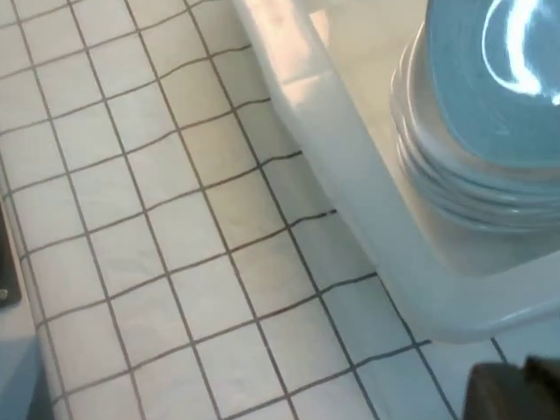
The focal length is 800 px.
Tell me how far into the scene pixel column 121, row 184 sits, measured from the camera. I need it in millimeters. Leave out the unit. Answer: 511
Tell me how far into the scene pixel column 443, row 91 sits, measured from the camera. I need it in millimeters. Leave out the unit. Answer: 386
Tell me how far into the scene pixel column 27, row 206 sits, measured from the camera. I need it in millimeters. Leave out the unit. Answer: 509
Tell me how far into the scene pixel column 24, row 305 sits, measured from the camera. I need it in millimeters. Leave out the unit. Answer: 489
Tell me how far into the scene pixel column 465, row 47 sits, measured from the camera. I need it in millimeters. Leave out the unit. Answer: 392
